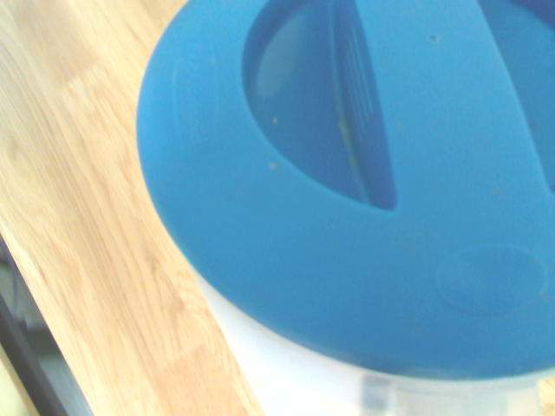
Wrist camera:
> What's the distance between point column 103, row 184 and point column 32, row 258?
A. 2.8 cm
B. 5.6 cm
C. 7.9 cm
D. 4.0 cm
C.
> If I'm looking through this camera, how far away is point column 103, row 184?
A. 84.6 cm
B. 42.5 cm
B.
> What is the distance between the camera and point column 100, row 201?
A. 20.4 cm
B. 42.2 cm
B.
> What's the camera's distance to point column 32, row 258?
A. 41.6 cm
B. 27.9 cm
A.
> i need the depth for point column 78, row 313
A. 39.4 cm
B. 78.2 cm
A.
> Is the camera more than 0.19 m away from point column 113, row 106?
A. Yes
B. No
A.
